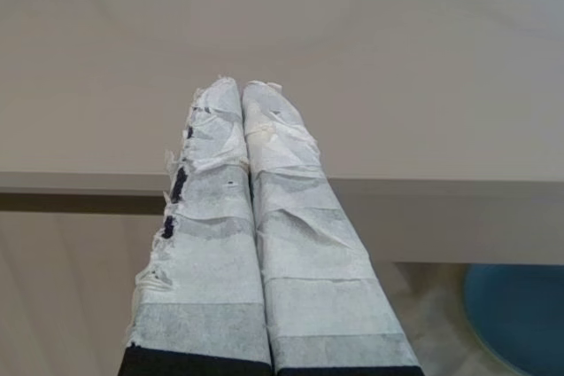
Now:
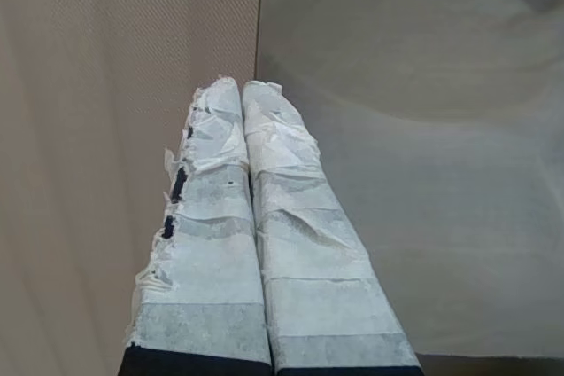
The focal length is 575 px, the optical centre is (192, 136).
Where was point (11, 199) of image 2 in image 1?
[10, 222]
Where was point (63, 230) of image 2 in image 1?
[62, 251]
